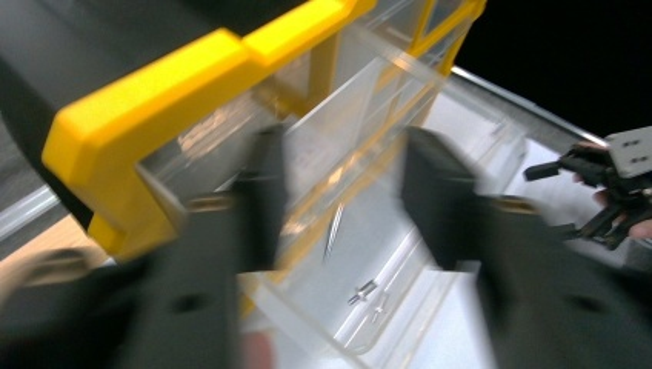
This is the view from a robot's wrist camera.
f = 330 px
So which is further, pixel (397, 345) or pixel (625, 65)?
Pixel (625, 65) is farther.
Pixel (397, 345) to pixel (120, 29), how far?
It's about 14.6 inches.
Which is at less depth: pixel (442, 346) or pixel (120, 29)?
Pixel (120, 29) sits closer.
What's the depth of pixel (177, 43) in this frame?
Its depth is about 4.4 inches.
camera to pixel (528, 48) distance pls
Close to 46.7 inches.
Depth estimate for pixel (131, 225), please.
About 4.6 inches.
what is distance between pixel (442, 346) and pixel (131, 225)
About 14.1 inches, straight-line.
How far is it from pixel (528, 48) over to pixel (625, 65)?
I'd say 11.1 inches.
